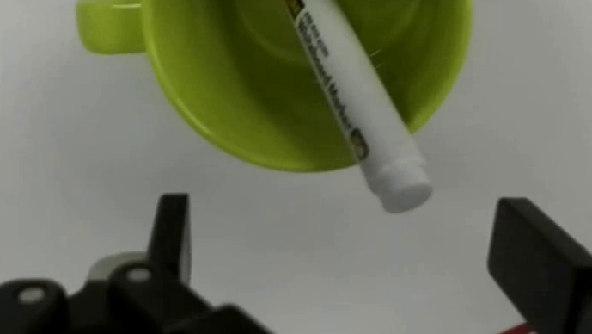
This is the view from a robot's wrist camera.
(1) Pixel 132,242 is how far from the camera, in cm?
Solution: 31.4
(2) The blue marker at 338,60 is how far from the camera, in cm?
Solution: 17.0
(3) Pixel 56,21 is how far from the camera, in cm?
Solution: 26.7
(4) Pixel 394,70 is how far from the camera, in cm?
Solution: 22.6
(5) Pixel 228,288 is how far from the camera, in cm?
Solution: 31.9
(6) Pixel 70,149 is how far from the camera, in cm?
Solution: 29.4
